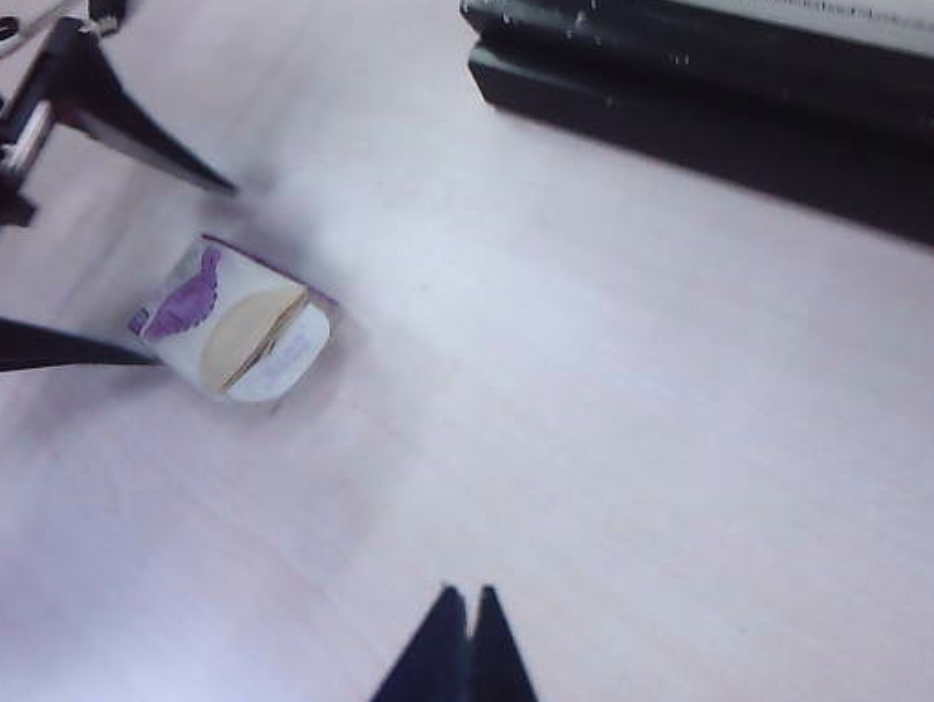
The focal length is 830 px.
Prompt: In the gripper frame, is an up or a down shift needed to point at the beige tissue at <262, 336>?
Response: Down

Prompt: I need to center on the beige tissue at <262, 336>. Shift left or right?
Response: Left

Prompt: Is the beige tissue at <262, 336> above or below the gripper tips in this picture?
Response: Above

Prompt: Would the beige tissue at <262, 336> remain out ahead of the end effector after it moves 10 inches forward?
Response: No

